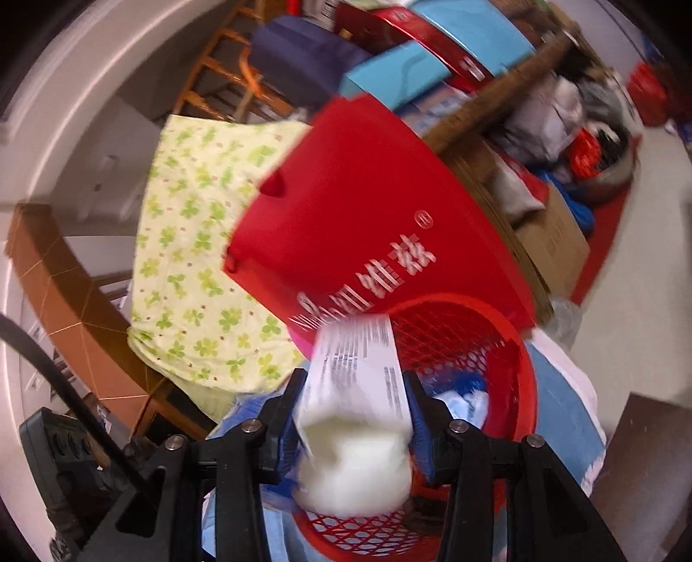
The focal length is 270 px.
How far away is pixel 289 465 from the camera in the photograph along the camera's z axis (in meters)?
0.076

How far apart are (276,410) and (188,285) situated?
1287 mm

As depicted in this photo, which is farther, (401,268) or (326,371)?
(401,268)

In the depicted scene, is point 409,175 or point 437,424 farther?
point 409,175

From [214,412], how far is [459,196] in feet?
4.833

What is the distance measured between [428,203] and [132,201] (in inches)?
150.45

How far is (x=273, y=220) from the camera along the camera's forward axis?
0.813 feet

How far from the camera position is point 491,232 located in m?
0.262

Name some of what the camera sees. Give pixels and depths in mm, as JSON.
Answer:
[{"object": "white medicine box", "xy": [359, 388], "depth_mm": 100}]

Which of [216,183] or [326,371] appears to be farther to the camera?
[216,183]

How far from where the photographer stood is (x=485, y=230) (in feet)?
0.806

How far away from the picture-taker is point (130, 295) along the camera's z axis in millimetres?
3059

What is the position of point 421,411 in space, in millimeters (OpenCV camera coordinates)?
(25, 37, 85)

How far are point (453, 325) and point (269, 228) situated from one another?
20.3 centimetres

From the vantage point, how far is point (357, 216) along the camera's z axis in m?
0.233

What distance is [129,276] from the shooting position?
319.5cm

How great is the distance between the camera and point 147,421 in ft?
3.303

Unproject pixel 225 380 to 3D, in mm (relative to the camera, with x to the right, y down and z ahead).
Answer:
(-557, 337, 1062)
